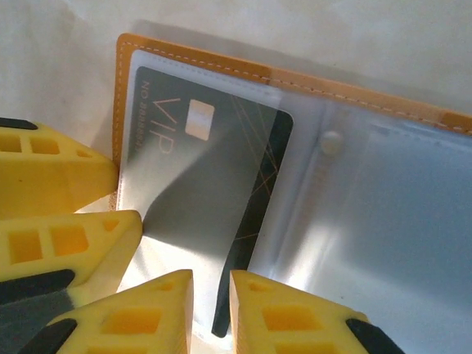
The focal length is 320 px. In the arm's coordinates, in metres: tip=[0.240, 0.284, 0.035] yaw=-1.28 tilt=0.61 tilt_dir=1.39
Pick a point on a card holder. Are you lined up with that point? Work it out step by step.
Card holder: pixel (219, 67)
Spot straight below the gripper: (235, 265)
Offset right in the picture ≈ -0.007 m
Offset up in the picture ≈ 0.063 m
Picture right, in the arm's axes = (cos(yaw), sin(yaw)) = (cos(-1.28), sin(-1.28)) = (0.287, -0.958)
Picture up, in the arm's axes = (-sin(yaw), cos(yaw)) = (0.958, 0.287)
Move = offset right · picture right + offset up · picture up = -0.007 · (0.287, -0.958) + 0.063 · (0.958, 0.287) = (0.058, 0.025) m
Goal = tip + move = (0.240, 0.284) + (0.058, 0.025) = (0.298, 0.309) m
Distance to move = √(0.058² + 0.025²) = 0.063 m
Lined up (within 0.02 m)? 0.063 ≥ 0.02, so no
